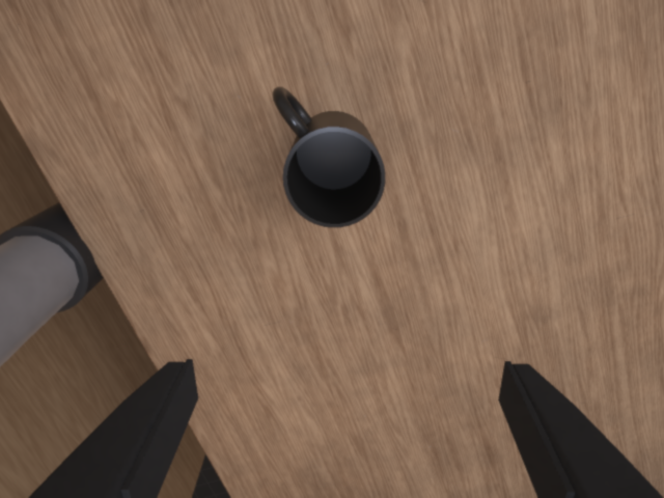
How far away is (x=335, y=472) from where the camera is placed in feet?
1.897

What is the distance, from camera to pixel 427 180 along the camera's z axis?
443mm

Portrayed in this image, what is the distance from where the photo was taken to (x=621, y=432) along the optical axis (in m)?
0.557

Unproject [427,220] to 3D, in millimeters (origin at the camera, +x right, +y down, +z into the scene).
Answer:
(93, -27, 458)

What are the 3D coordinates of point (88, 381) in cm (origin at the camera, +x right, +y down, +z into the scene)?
(-39.9, 21.8, 80.3)

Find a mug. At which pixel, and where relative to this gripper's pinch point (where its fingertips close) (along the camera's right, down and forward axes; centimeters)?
(330, 165), offset (-0.6, -11.2, 30.0)

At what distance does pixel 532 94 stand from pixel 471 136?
0.204 ft

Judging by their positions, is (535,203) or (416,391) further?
(416,391)

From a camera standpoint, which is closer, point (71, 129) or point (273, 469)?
point (71, 129)

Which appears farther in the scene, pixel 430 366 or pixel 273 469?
pixel 273 469

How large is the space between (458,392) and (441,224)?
0.668 ft

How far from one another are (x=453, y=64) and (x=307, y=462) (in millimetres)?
464

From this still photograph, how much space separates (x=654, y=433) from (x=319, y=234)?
471mm

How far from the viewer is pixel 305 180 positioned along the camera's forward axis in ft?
1.398

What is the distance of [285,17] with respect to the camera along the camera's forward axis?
392 mm

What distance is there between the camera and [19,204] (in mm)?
775

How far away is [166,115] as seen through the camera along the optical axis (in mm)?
422

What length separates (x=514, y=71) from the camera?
406 mm
